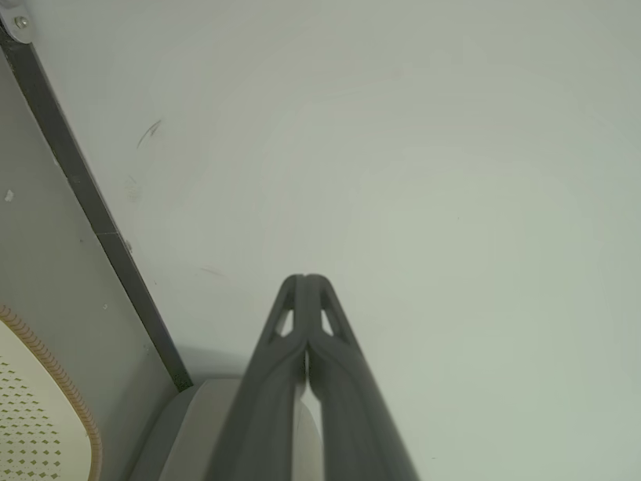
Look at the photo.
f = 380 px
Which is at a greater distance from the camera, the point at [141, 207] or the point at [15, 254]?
The point at [141, 207].
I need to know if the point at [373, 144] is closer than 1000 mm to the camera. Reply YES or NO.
YES.
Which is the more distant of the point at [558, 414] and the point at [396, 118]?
The point at [558, 414].
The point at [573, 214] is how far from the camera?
586 mm.
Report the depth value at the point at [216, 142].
567 mm.
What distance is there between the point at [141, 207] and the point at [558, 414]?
921 mm.
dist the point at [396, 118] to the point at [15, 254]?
577 mm.
